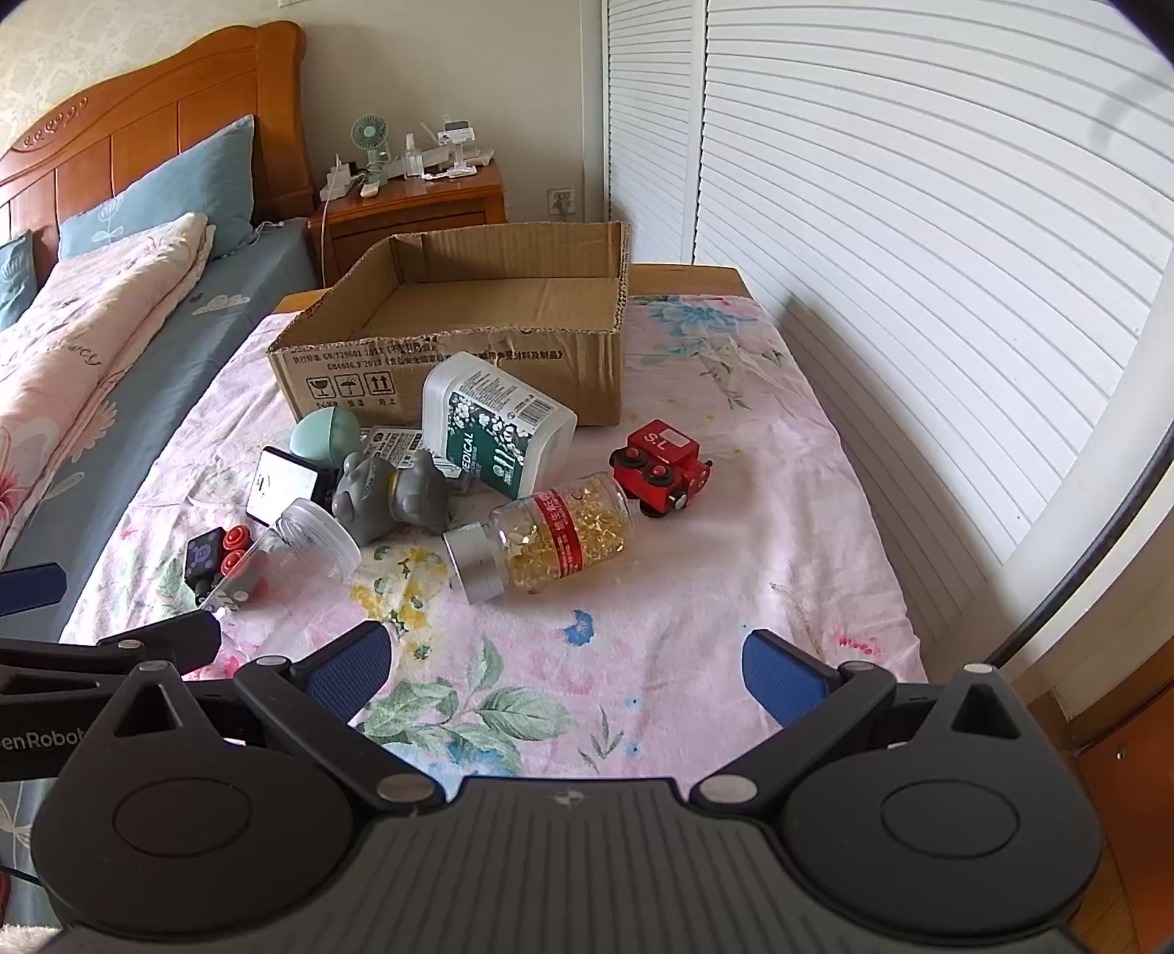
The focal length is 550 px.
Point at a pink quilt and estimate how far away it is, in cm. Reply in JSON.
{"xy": [613, 671], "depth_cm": 25.6}
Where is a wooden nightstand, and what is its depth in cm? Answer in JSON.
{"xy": [475, 200], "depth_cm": 112.8}
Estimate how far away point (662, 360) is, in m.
0.442
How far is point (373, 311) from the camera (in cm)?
49.7
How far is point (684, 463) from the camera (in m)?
0.323
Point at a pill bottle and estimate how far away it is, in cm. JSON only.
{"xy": [532, 541], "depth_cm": 26.5}
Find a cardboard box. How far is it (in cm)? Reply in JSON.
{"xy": [536, 296], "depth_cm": 50.6}
